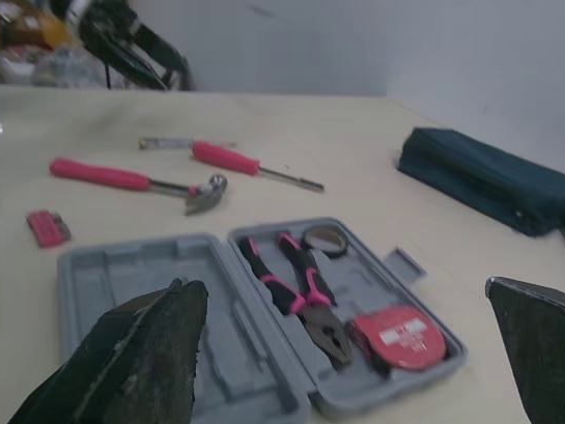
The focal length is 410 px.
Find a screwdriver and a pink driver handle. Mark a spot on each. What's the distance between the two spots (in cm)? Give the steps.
Screwdriver: pixel (210, 154), depth ≈ 50.6 cm
Pink driver handle: pixel (63, 168), depth ≈ 42.4 cm
Difference across the image ≈ 13.7 cm
Depth difference = 50.6 - 42.4 = 8.2 cm
Total distance = sqrt(difference across the image^2 + depth difference^2) = sqrt(13.7^2 + 8.2^2) = 16.0 cm
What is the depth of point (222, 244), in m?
0.346
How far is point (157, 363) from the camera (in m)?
0.069
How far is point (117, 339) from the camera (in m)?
0.064
